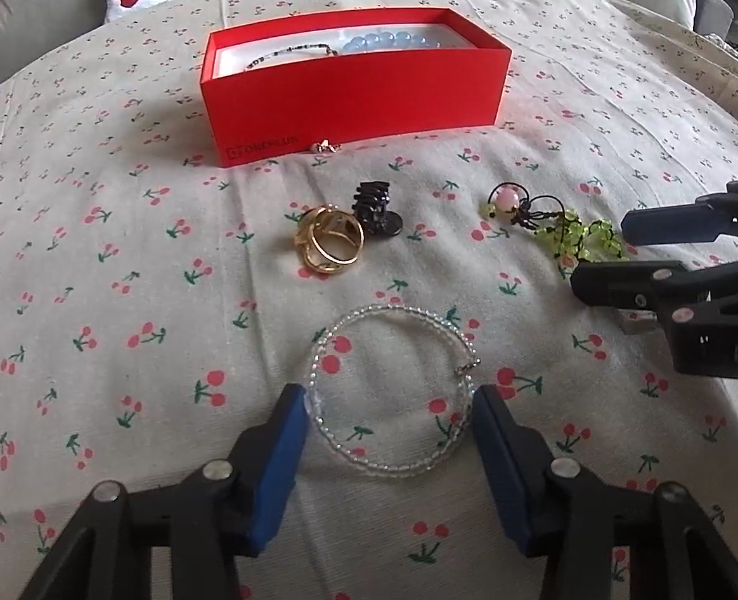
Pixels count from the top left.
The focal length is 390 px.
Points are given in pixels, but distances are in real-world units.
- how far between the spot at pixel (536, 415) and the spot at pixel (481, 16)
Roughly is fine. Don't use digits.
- Forty-seven centimetres
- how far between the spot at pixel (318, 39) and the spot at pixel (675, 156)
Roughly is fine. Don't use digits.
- Twenty-eight centimetres
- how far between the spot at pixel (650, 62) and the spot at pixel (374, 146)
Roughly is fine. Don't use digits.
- Forty-five centimetres
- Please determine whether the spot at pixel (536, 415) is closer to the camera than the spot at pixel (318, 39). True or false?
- True
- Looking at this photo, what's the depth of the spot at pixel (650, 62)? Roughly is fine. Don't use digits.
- Thirty-four centimetres
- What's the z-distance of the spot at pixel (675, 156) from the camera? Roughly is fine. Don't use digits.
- Twenty-one centimetres
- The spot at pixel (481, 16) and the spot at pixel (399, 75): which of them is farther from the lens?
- The spot at pixel (481, 16)
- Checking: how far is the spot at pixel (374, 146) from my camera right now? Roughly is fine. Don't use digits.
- Twenty-one centimetres
